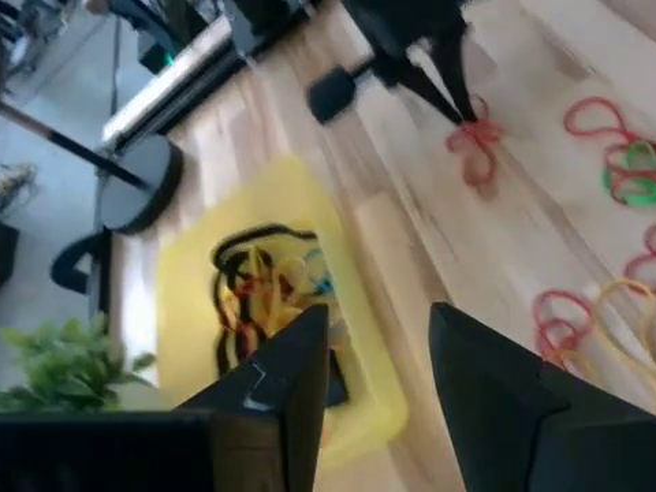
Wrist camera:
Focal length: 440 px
- estimated depth of the surface at (649, 226) (cm): 26.2
- nearer of the surface at (331, 163) and the bin @ (265, 317): bin @ (265, 317)
- Euclidean the surface at (576, 168)–the bin @ (265, 317) (cm): 27.2
- the surface at (566, 107) range from camera (cm): 32.7
- the surface at (32, 312)/the surface at (204, 116) farther from lens: surface at (32, 312)
- closer one (the surface at (576, 168), the surface at (655, 230)): surface at (655, 230)
